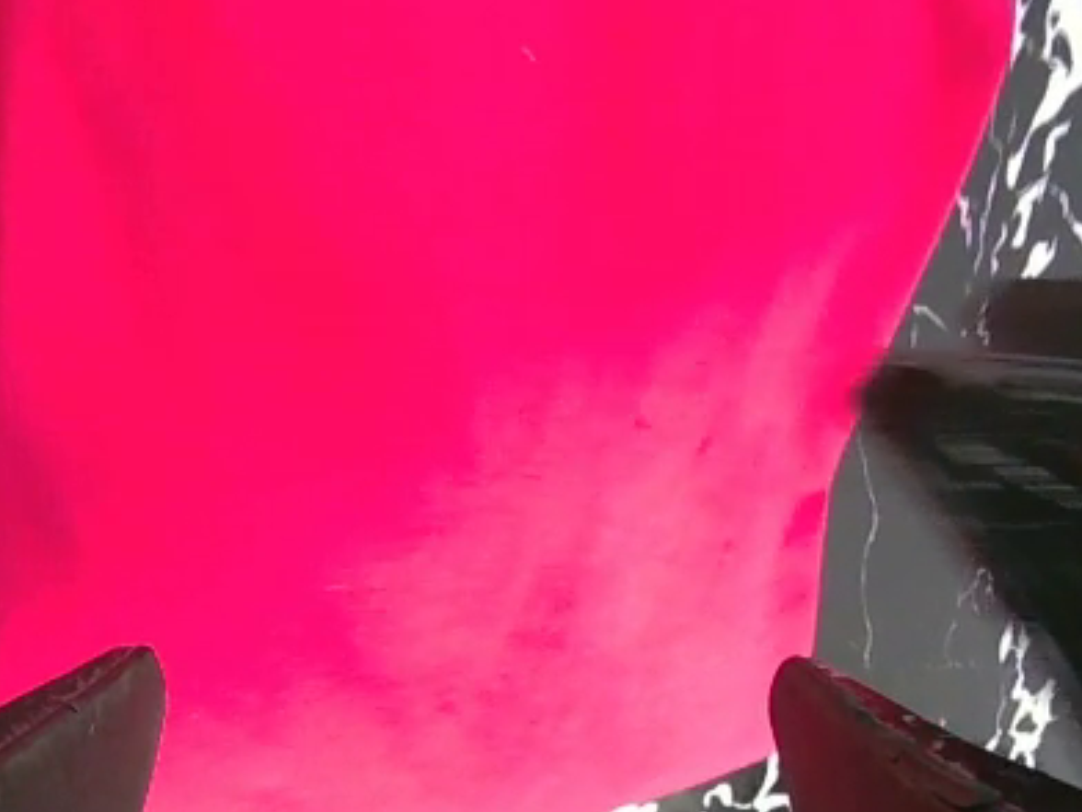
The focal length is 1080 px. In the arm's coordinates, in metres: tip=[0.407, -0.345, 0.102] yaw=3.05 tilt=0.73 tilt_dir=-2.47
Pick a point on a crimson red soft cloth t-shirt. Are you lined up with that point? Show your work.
Crimson red soft cloth t-shirt: at (338, 283)
Where the gripper would land, going straight down: (305, 546)
Offset right in the image ~ 0.007 m
Offset up in the image ~ 0.046 m
Image right, in the arm's axes = (cos(yaw), sin(yaw)) = (cos(3.05), sin(3.05)) = (-0.996, 0.091)
Image up, in the arm's axes = (-sin(yaw), cos(yaw)) = (-0.091, -0.996)
Move = offset right * image right + offset up * image up = 0.007 * (-0.996, 0.091) + 0.046 * (-0.091, -0.996) = (-0.011, -0.045) m
Target = tip + move = (0.407, -0.345) + (-0.011, -0.045) = (0.396, -0.390) m
Length of the move = sqrt((-0.011)**2 + (-0.045)**2) = 0.046 m
Lined up (within 0.02 m)? 0.046 >= 0.02, so no
